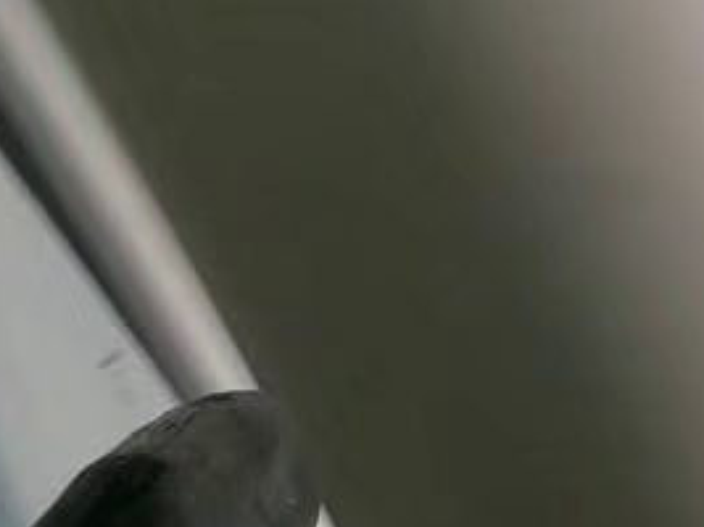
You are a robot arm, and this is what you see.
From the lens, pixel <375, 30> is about five centimetres away.
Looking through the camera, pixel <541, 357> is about six centimetres away.
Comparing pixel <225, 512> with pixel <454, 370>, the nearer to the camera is pixel <454, 370>.
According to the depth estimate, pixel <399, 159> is six centimetres from the camera.
